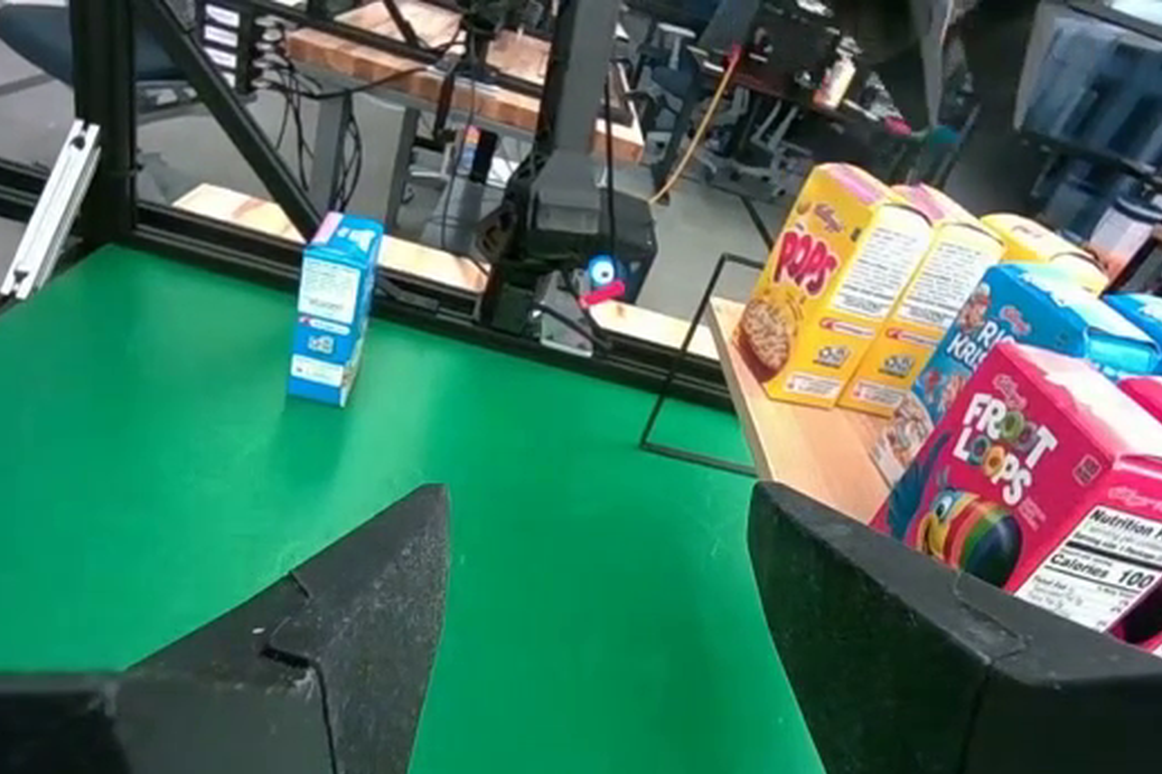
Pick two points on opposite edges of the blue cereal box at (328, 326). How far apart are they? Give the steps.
Physical size ~ 13.2 cm
Opposite edges: (315, 399), (348, 218)
Apparent size = sqrt((348 - 315)**2 + (399 - 218)**2) = 184 px
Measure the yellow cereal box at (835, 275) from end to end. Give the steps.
Physical size ~ 13.3 cm
Opposite edges: (775, 396), (881, 184)
Apparent size = sqrt((881 - 775)**2 + (396 - 184)**2) = 237 px
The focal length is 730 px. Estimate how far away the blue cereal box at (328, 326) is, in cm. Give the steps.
Depth = focal length * physical size / apparent size = 730 * 13.2 / 184 = 52.4 cm
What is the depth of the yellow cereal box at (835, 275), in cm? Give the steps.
Depth = focal length * physical size / apparent size = 730 * 13.3 / 237 = 41.0 cm
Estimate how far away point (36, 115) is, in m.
2.507
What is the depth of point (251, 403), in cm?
52.2
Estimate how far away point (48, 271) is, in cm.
56.4
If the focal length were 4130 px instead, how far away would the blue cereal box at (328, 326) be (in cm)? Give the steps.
Depth = focal length * physical size / apparent size = 4130 * 13.2 / 184 = 296.3 cm
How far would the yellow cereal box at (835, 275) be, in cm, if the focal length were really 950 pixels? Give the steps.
Depth = focal length * physical size / apparent size = 950 * 13.3 / 237 = 53.3 cm
